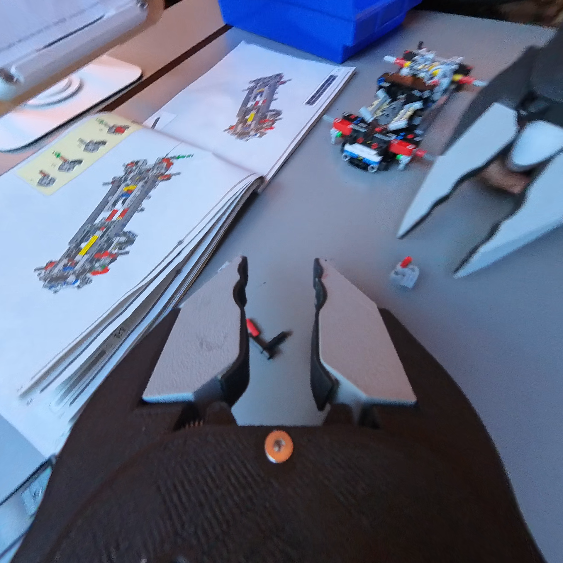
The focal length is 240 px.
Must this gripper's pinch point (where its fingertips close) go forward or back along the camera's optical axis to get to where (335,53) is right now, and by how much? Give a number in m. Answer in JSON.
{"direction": "forward", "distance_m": 0.199}

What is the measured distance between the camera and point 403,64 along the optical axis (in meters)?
0.320

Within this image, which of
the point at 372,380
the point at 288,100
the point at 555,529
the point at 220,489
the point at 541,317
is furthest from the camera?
the point at 288,100

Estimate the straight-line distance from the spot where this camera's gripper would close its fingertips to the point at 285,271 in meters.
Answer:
0.051

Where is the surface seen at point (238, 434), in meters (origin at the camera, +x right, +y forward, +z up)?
(-0.009, 0.052, -0.033)

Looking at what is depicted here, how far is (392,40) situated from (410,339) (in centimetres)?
53.4

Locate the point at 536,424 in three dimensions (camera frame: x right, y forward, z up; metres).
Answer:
(0.160, 0.148, -0.090)

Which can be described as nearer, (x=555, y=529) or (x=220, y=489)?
(x=220, y=489)

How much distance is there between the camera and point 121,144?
242 mm

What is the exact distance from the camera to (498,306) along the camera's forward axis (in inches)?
7.20

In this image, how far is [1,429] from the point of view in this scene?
15.5 centimetres

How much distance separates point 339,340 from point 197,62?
496 millimetres

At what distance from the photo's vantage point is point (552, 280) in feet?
0.626

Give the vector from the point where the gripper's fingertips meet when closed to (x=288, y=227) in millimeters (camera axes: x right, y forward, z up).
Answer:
(7, 71, 36)

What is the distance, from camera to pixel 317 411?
15.5 centimetres

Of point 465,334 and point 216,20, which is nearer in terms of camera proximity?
point 465,334

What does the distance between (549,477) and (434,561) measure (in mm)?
178

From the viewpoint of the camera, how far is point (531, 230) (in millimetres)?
150

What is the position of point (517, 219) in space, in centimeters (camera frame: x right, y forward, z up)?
(15.3, 15.3, 4.0)

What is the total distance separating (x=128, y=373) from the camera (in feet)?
0.225

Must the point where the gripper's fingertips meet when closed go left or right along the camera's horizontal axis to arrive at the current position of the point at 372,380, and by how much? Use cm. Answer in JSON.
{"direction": "right", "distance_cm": 2.6}

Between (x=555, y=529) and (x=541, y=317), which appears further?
(x=541, y=317)

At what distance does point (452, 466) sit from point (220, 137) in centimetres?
32.8

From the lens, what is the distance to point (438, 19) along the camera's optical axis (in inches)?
16.36

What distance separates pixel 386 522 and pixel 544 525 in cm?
17.6

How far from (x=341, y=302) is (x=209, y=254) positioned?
0.143m

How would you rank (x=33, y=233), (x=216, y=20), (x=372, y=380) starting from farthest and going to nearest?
(x=216, y=20) → (x=33, y=233) → (x=372, y=380)
